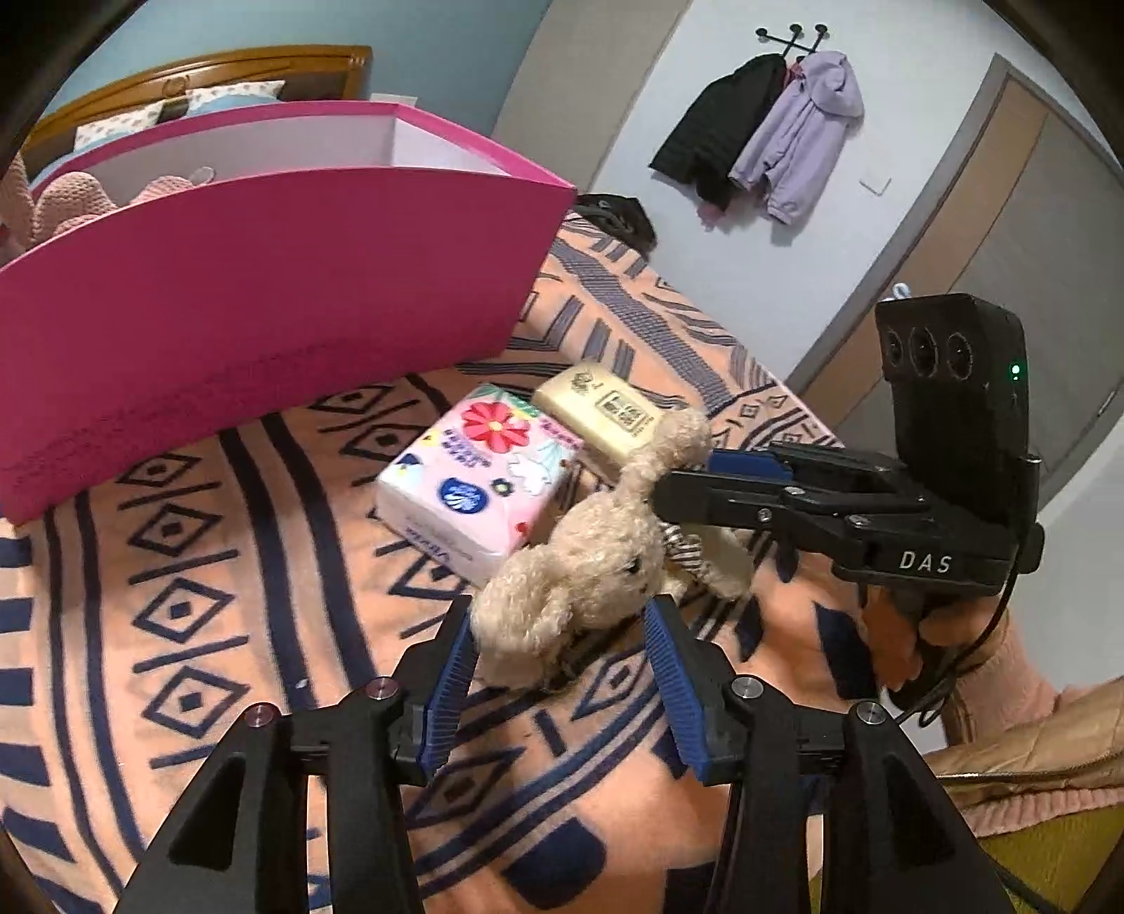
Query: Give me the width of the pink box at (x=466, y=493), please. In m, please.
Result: To fit around the pink box at (x=466, y=493), the fingers should spread 0.051m.
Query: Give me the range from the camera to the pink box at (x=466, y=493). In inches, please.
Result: The estimated depth of the pink box at (x=466, y=493) from the camera is 5.6in.
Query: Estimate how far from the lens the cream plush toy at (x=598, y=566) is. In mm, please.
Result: Relative to the camera, the cream plush toy at (x=598, y=566) sits at a depth of 125mm.
